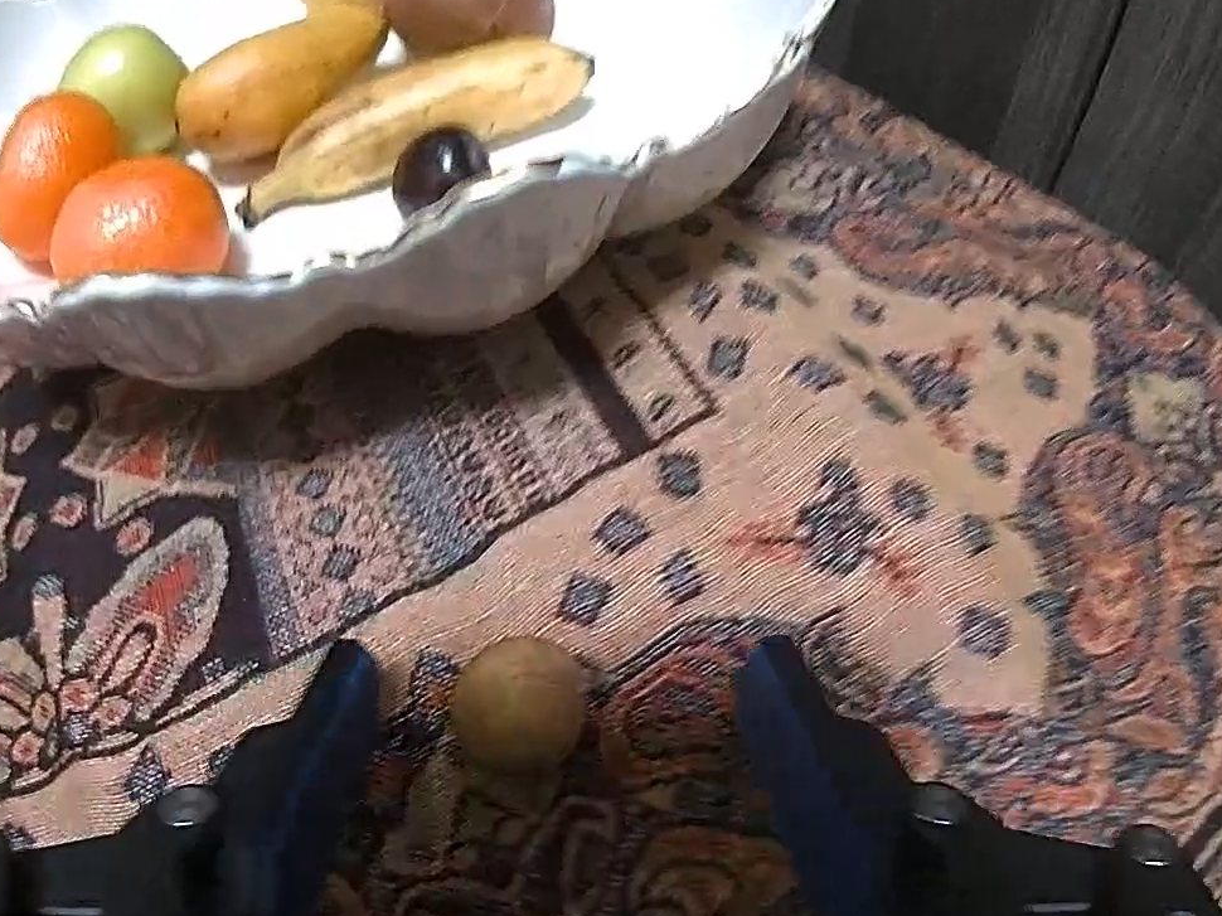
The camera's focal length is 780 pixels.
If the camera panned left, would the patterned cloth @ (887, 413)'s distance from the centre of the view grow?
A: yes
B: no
A
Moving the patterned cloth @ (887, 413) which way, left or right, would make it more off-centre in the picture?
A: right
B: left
A
